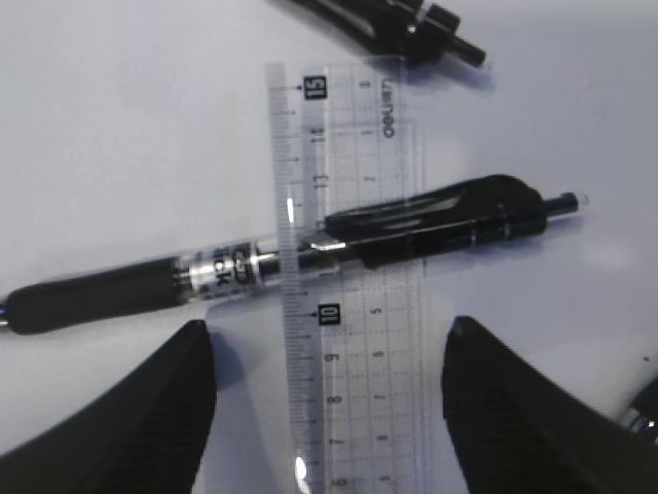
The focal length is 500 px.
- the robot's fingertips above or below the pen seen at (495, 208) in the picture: below
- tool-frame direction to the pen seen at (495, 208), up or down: up
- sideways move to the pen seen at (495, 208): 3.9 centimetres to the right
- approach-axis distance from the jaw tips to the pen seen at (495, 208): 0.7 centimetres
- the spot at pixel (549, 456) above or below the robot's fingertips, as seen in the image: below
